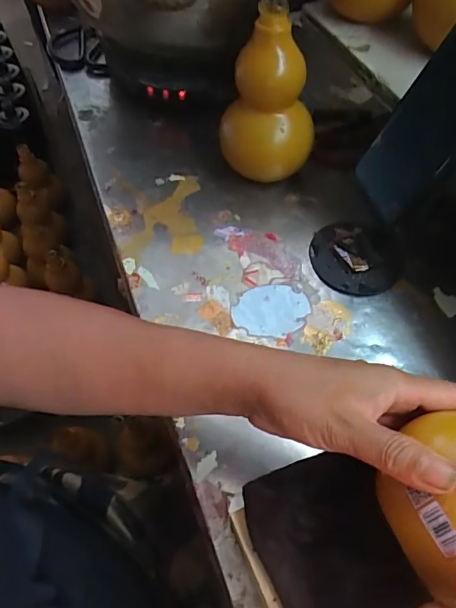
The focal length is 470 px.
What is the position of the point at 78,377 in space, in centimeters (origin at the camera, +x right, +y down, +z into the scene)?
(-9.3, 4.7, 30.2)

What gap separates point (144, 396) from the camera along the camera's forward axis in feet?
0.980

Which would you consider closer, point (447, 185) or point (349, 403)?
point (349, 403)

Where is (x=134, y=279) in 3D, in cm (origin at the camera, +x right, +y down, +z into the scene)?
(-8.7, -2.3, 45.0)

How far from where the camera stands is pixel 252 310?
0.430 m

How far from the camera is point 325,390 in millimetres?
252

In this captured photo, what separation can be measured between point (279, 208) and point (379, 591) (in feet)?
1.188

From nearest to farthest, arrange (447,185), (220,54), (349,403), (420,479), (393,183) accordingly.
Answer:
(420,479) < (349,403) < (447,185) < (393,183) < (220,54)

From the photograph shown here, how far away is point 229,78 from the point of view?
55.3cm

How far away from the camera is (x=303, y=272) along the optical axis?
45.3 cm

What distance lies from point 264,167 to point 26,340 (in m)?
0.327

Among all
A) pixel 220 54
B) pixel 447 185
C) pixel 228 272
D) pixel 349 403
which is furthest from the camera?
pixel 220 54

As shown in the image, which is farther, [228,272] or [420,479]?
[228,272]

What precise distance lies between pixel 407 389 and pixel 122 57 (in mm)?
557

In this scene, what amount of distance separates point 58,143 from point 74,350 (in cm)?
134.5

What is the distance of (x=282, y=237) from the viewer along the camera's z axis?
479 millimetres

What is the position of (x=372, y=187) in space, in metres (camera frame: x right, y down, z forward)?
(0.131, -0.105, 0.420)

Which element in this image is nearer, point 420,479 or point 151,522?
point 420,479

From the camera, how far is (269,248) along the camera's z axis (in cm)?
47.1

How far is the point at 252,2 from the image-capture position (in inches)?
17.02

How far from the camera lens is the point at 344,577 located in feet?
0.868

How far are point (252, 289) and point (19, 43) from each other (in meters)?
1.708

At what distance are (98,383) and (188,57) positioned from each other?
15.90 inches
